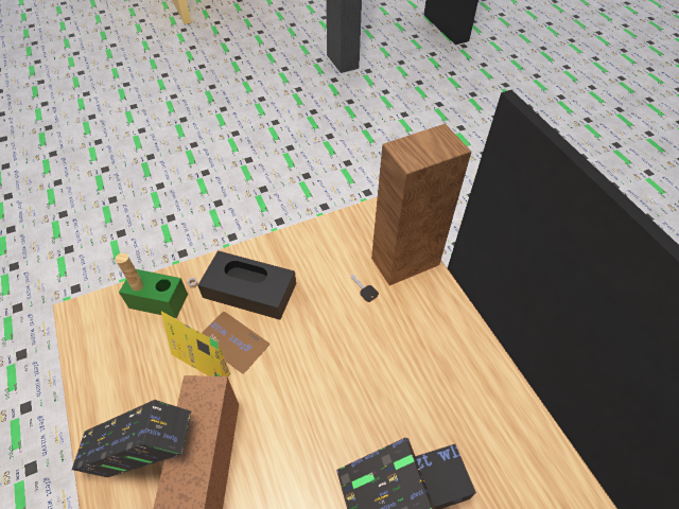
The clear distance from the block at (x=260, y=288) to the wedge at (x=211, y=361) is 0.076 m.
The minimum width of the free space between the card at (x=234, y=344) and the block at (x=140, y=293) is 0.044 m.
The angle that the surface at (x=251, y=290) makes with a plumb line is 90°.
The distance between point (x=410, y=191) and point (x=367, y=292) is 0.194 m.
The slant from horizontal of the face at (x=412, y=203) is 90°.
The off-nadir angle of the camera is 37°.
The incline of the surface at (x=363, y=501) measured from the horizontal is 31°.
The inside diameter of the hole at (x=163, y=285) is 0.020 m.
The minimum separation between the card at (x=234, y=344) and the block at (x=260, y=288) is 0.011 m.
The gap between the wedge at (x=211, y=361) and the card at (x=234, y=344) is 0.009 m.
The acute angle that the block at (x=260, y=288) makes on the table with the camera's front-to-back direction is 73°.
